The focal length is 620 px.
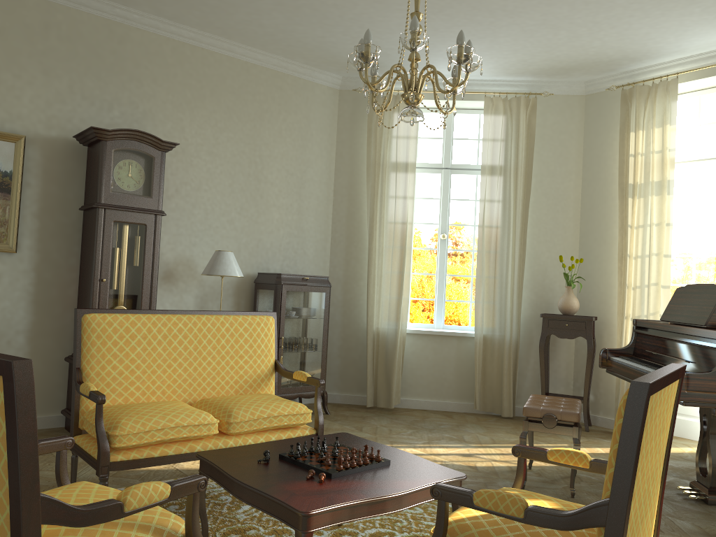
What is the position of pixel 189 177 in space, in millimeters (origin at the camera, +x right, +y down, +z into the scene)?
(-1587, -861, 5853)

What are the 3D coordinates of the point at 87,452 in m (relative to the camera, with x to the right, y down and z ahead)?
(-1.38, 0.94, 3.17)

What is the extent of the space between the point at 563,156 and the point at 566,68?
94 cm

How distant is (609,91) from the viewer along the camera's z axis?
6.49 metres

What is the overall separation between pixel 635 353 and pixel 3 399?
4514 mm

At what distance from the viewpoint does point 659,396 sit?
1.80 metres

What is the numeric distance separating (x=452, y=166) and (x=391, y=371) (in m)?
2.44

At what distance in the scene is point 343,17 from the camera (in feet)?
17.5

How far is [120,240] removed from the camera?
4.97 m

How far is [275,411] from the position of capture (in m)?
3.62

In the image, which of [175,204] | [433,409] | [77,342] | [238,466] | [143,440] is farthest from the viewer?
[433,409]

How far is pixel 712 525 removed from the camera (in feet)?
12.0

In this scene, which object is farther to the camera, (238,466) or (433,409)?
(433,409)

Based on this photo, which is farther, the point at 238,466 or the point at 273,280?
the point at 273,280

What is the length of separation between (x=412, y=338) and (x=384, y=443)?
180 cm

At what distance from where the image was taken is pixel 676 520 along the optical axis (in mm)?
3709

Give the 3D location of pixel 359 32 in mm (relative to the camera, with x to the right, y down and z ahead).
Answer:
(16, -2144, 5633)

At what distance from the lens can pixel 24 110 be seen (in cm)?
496

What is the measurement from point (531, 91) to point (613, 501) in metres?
5.83

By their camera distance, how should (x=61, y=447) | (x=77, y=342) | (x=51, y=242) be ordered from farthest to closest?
1. (x=51, y=242)
2. (x=77, y=342)
3. (x=61, y=447)

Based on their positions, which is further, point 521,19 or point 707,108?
point 707,108

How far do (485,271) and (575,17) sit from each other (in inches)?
104

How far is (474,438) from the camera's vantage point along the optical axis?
554cm
